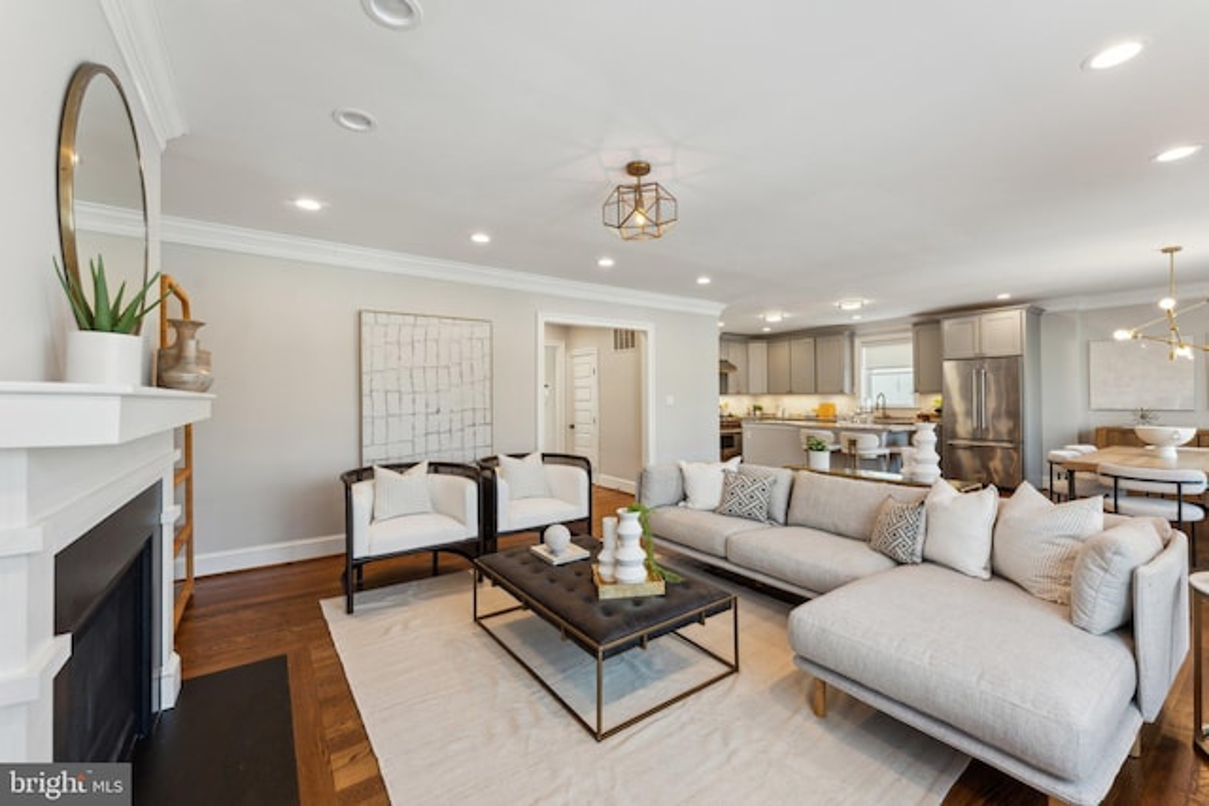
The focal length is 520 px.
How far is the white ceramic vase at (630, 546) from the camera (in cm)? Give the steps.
Edges: (630, 510), (630, 584)
True size ≈ 33.7 cm
Apparent size = 584 − 510 = 74 px
Depth = focal length × true size / apparent size = 520 × 33.7 / 74 = 236.8 cm
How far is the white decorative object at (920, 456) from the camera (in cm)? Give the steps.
Edges: (922, 421), (922, 484)
True size ≈ 41.0 cm
Apparent size = 484 − 421 = 63 px
Depth = focal length × true size / apparent size = 520 × 41.0 / 63 = 338.4 cm
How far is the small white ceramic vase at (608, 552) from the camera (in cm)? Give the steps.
Edges: (610, 515), (604, 580)
True size ≈ 30.6 cm
Apparent size = √((610 − 604)² + (580 − 515)²) = 65 px
Depth = focal length × true size / apparent size = 520 × 30.6 / 65 = 244.8 cm
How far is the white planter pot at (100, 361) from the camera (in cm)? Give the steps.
Edges: (65, 355), (143, 360)
True size ≈ 17.6 cm
Apparent size = √((143 − 65)² + (360 − 355)²) = 78 px
Depth = focal length × true size / apparent size = 520 × 17.6 / 78 = 117.3 cm
